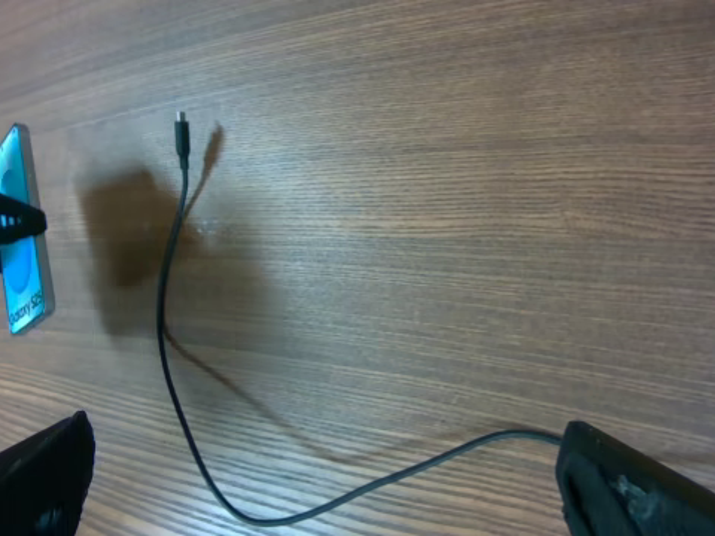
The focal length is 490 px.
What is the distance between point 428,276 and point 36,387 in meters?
0.368

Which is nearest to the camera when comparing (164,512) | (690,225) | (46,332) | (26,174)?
(690,225)

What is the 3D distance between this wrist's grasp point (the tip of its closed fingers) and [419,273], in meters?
0.205

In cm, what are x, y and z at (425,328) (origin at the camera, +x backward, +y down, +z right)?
(-28.9, 3.6, 4.0)

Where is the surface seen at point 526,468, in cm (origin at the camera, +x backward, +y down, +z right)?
(-26.6, 10.8, 9.1)

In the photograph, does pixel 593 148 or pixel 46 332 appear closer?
pixel 593 148

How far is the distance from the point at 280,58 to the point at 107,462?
342 millimetres

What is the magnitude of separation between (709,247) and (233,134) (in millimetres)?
294

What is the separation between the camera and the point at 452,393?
282 millimetres

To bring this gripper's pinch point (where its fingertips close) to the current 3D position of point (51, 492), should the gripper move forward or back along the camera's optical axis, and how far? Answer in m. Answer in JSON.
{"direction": "back", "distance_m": 0.017}

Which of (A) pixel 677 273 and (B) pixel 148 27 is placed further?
(B) pixel 148 27

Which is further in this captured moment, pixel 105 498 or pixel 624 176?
pixel 105 498

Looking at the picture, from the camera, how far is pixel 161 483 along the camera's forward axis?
0.356 m

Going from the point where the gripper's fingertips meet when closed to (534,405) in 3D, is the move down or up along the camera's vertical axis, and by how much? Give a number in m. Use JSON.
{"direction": "down", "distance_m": 0.040}

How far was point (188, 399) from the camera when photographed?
35.0cm

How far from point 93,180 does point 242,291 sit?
183 millimetres

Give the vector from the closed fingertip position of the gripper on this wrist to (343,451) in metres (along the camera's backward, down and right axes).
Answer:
(-0.209, 0.081, -0.003)

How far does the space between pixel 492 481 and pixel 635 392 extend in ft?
0.289

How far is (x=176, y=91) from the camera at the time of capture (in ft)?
1.214

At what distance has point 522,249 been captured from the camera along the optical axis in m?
0.272

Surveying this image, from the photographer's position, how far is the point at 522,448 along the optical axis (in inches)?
10.51

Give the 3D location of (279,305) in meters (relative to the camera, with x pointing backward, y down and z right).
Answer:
(-0.326, 0.026, -0.053)

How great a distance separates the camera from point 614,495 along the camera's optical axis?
80 mm

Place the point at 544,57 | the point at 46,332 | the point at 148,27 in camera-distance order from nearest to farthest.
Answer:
the point at 544,57 < the point at 148,27 < the point at 46,332

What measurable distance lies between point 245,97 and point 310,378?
0.673 ft

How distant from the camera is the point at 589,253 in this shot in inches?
10.24

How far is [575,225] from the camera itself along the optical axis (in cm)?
26.3
